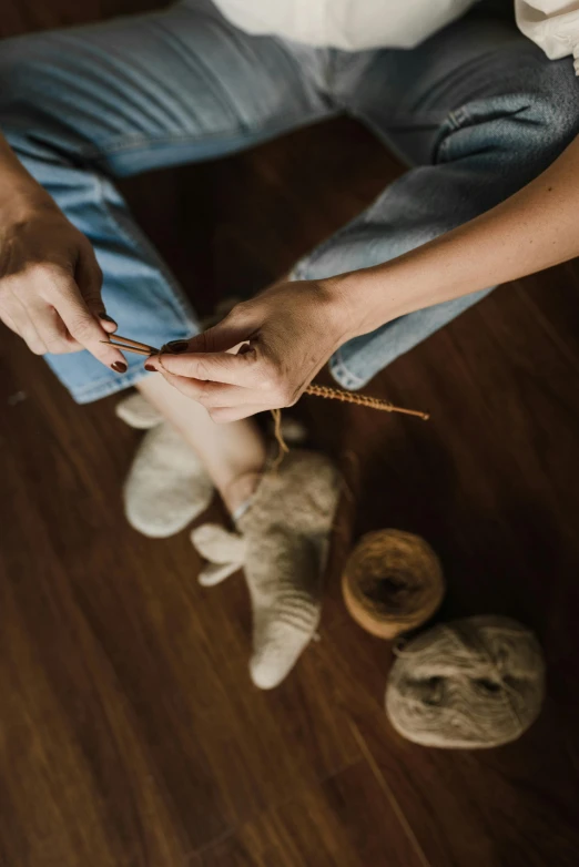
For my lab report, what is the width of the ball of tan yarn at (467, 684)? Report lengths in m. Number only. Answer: 0.110
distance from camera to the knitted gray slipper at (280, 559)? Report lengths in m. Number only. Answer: 0.913
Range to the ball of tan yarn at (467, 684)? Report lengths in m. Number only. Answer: 0.853
